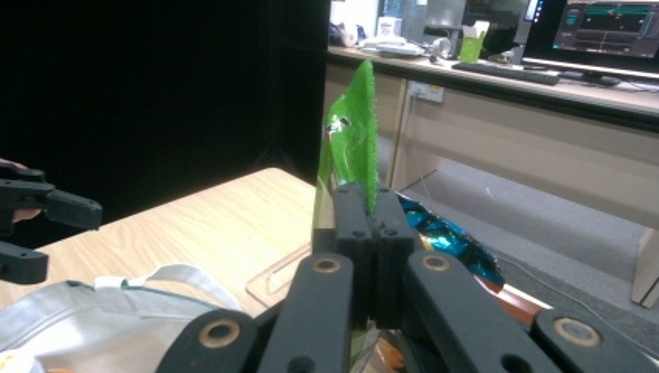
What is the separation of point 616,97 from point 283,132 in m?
1.333

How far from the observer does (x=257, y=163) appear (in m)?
1.700

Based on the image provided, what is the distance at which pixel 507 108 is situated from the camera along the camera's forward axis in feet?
4.588

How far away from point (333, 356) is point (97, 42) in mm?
1330

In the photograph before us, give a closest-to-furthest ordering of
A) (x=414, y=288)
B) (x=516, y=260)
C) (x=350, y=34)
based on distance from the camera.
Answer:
(x=414, y=288) < (x=516, y=260) < (x=350, y=34)

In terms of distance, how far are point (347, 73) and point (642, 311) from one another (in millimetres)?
1673

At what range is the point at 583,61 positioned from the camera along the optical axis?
4.884ft

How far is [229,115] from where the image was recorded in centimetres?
147.9

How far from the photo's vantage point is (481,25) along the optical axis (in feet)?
5.605

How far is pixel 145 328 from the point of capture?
32.4 centimetres

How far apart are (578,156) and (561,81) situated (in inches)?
15.31

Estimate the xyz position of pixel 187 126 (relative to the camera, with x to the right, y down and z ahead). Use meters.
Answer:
(-0.571, -0.244, 1.354)

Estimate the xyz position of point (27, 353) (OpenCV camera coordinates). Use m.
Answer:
(-0.236, 0.130, 0.264)

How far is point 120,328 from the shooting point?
0.312 meters

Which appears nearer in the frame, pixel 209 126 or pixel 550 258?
pixel 209 126

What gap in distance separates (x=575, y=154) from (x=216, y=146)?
1464 millimetres

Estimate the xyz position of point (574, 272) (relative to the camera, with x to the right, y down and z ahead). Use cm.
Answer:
(108.2, 37.8, 148.3)

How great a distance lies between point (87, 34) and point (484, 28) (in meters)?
1.701

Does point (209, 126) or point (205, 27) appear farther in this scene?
point (209, 126)

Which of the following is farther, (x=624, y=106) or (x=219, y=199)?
(x=624, y=106)

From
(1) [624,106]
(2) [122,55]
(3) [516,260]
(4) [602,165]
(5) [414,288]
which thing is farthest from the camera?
(3) [516,260]

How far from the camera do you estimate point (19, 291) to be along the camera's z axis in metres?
0.429

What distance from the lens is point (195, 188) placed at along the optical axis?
149.2cm
